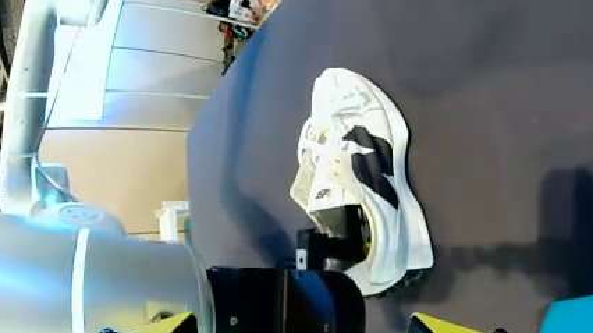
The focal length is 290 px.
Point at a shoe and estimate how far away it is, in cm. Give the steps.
Pixel: (354, 137)
Opposite edges: (291, 194), (405, 171)
Size in pixels = √((405 - 291)² + (194 - 171)²) = 116 px
Physical size ≈ 13.1 cm
Distance from the camera = focal length · physical size / size in pixels = 290 · 13.1 / 116 = 32.8 cm
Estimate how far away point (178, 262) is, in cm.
15.3
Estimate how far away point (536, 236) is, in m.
0.210
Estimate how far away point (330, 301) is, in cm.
16.3
